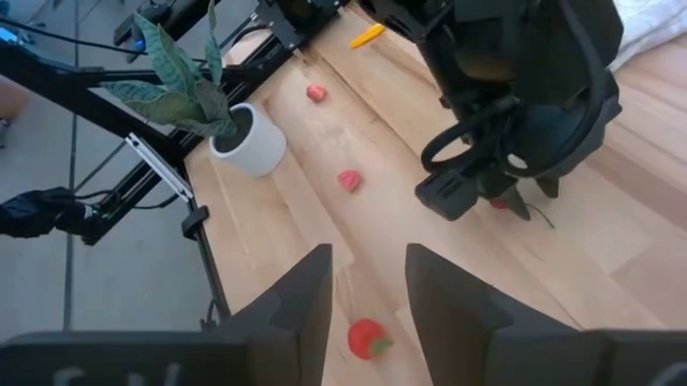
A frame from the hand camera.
pixel (329, 119) behind pixel (528, 58) (depth) ... 36.0 centimetres
pixel (163, 122) camera range ... 42.2 centimetres
depth reading for pixel (316, 166) ... 51.3 centimetres
